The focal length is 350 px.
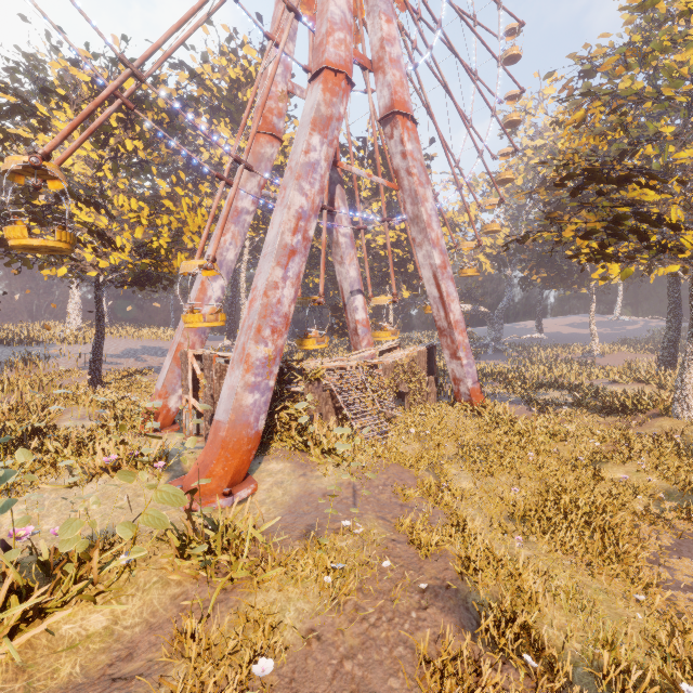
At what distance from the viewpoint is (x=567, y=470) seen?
482 inches

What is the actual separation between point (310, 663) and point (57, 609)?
13.7 feet

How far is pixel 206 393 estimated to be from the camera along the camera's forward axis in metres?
13.3

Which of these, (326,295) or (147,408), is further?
(326,295)

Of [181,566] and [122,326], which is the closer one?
[181,566]

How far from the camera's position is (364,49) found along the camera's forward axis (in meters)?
18.3

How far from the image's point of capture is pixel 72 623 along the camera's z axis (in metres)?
5.79

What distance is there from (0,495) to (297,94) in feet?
71.0

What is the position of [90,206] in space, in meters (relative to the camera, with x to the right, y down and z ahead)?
(-12.49, -6.84, 16.91)

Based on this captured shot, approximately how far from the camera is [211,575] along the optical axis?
21.1ft

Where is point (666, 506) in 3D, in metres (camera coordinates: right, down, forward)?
(9.44, 4.71, 10.22)

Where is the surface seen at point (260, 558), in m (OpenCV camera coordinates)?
(-1.66, 4.08, 6.67)

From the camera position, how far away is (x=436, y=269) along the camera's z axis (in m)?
18.2

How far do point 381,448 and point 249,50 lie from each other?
48.1 meters

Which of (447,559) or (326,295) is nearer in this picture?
(447,559)

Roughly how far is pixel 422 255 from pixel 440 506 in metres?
12.9

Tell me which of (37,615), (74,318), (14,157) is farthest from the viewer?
(74,318)

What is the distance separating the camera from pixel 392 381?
18734 millimetres

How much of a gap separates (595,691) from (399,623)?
2.66 metres

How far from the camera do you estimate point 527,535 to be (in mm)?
8672

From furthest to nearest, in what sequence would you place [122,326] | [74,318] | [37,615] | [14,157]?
[122,326], [74,318], [14,157], [37,615]

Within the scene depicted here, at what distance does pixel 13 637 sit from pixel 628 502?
14.4 metres

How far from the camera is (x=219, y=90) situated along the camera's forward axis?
130ft
